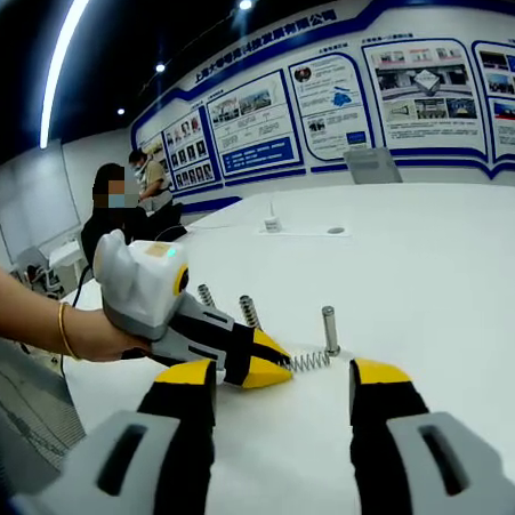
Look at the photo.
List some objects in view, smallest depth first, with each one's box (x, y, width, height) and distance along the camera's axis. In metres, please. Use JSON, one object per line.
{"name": "metal pin", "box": [322, 306, 18, 50], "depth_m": 0.226}
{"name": "metal pin", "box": [239, 295, 22, 34], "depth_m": 0.260}
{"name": "metal pin", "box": [198, 284, 18, 23], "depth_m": 0.309}
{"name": "gray chair", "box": [344, 147, 58, 38], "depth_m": 1.406}

